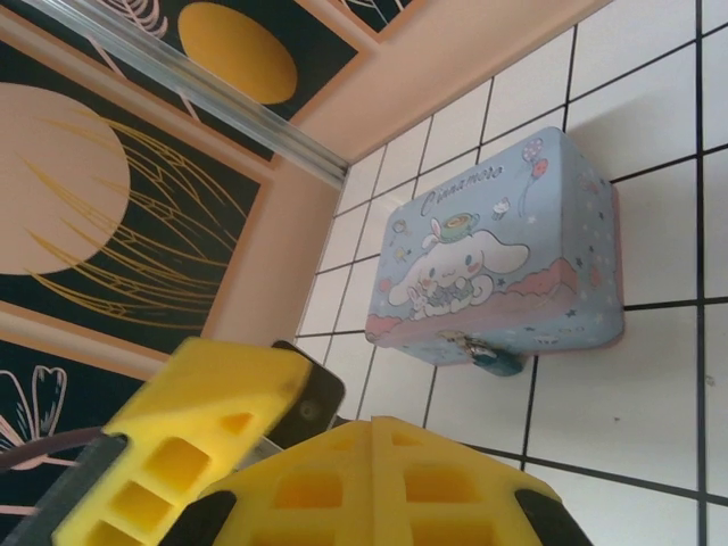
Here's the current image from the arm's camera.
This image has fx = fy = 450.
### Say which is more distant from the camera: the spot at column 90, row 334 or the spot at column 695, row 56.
the spot at column 90, row 334

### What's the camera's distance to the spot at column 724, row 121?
10.8 in

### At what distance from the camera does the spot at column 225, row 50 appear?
25.1 in

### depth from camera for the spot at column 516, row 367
12.6 in

